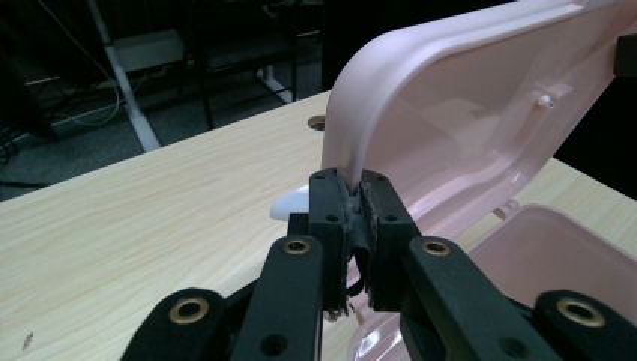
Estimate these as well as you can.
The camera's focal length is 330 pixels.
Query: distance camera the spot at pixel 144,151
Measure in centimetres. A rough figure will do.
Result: 146 centimetres.
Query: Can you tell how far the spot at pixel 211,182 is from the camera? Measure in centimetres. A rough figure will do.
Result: 45 centimetres.
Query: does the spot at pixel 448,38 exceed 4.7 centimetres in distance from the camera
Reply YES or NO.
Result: YES.
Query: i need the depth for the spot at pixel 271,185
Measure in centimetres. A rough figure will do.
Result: 45 centimetres.
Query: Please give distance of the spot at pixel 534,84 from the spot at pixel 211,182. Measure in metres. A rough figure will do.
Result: 0.38 metres.
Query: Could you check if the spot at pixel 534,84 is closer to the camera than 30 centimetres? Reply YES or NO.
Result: YES.
